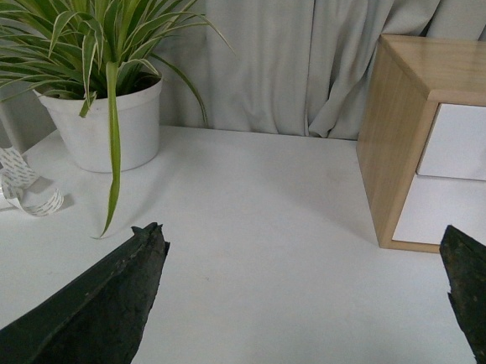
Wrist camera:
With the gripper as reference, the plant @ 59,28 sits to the left.
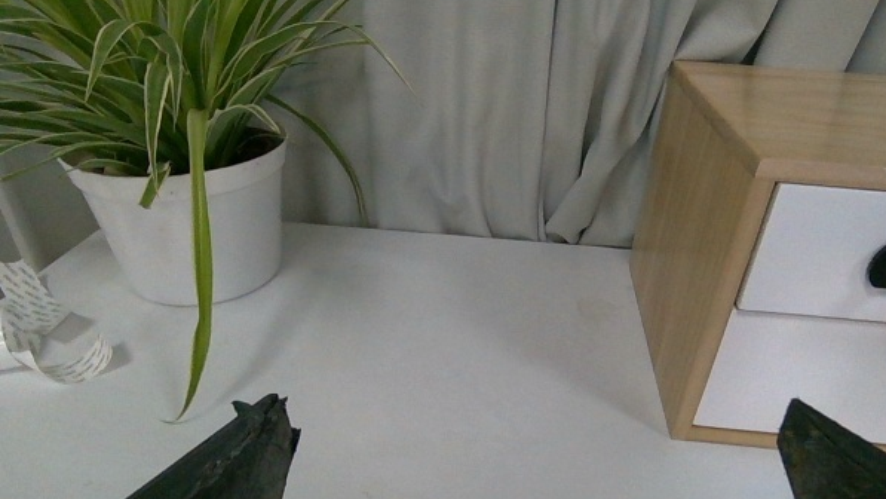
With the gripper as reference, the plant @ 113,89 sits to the left.
